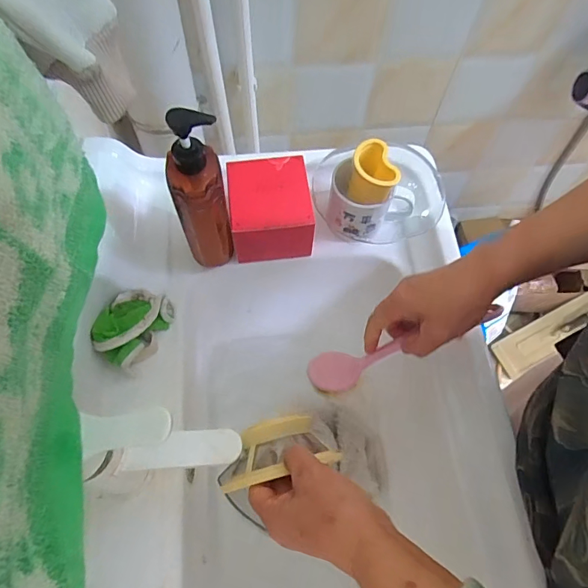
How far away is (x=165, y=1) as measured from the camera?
0.56m

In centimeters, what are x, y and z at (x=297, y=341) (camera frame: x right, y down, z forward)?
(0.5, 6.8, 62.9)

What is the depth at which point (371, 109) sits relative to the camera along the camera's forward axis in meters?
0.86

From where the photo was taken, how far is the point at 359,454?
0.55 m

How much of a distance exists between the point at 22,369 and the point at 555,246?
1.279 ft

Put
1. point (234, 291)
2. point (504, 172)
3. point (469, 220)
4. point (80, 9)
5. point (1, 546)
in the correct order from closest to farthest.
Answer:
point (1, 546) < point (80, 9) < point (234, 291) < point (504, 172) < point (469, 220)

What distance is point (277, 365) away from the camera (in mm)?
628

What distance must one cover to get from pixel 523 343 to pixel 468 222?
383 millimetres

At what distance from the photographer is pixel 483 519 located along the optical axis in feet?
1.53

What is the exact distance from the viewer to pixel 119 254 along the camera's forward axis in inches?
20.73

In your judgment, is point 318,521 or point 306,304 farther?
point 306,304

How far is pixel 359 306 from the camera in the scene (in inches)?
23.89

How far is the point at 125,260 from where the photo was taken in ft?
1.75

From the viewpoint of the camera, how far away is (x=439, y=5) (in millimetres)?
687

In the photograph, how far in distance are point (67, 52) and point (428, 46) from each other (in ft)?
2.17

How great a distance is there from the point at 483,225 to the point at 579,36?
1.775ft

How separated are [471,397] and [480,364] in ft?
0.13

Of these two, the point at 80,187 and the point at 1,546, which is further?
the point at 80,187

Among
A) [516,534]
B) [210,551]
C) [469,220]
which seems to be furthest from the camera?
[469,220]

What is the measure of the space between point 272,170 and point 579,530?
44.8 centimetres

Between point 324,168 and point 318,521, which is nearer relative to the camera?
point 318,521

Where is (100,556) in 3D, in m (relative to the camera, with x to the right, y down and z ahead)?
(-0.186, 0.252, 0.419)

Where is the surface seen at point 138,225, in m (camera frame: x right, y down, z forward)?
(-0.201, -0.089, 0.563)
